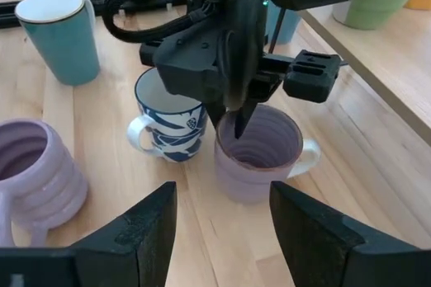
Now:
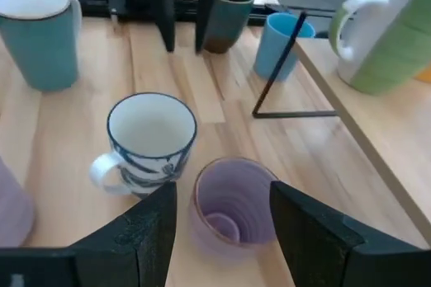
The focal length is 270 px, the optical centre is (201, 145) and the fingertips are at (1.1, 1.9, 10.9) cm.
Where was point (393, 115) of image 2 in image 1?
[390, 44]
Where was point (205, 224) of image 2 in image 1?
[234, 161]
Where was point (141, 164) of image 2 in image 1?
[168, 121]
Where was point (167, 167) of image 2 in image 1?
[190, 121]
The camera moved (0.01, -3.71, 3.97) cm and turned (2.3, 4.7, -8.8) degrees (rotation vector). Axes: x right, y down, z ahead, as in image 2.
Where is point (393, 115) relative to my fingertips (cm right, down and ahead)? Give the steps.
Same point in image 1: (390, 44)
Lens distortion: small
With the camera's turn undone = (390, 44) rotated by (-2.3, -4.7, 8.8) degrees = (368, 87)
Parallax in y = 87 - 115 = -28 px
Pixels from centre = 87 - 145 = -58 px
Depth = (focal length * move down - pixels from centre * move ahead) / parallax = (270 * (-3.71) - (-58) * 3.97) / (-28) = (-1001.7 - (-230.26)) / (-28) = -771.44 / (-28) = 27.6 cm
Right of the camera ≈ 20.0 cm
Down from the camera ≈ -3.1 cm
Offset = (right, down, depth) - fingertips = (20.0, -3.1, 27.6) - (1.1, 1.9, 10.9) = (18.9, -5.0, 16.7) cm
Between the fingers? no
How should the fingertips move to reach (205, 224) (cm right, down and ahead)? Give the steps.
Same point in image 1: (234, 161)
Lens distortion: small
With the camera's turn undone = (234, 161) rotated by (-2.3, -4.7, 8.8) degrees = (208, 175)
Parallax in y = 175 - 224 = -49 px
Pixels from centre = 175 - 145 = 30 px
Depth = (focal length * move down - pixels from centre * move ahead) / parallax = (270 * (-3.71) - 30 * 3.97) / (-49) = (-1001.7 - 119.1) / (-49) = -1120.8 / (-49) = 22.9 cm
Right of the camera = (x - centre x) * depth / focal length = (205 - 201) * 22.9 / 270 = 0.3 cm
Down from the camera = (y - centre y) * depth / focal length = (224 - 145) * 22.9 / 270 = 6.7 cm
Offset = (right, down, depth) - fingertips = (0.3, 6.7, 22.9) - (1.1, 1.9, 10.9) = (-0.8, 4.8, 12.0) cm
Between the fingers? no
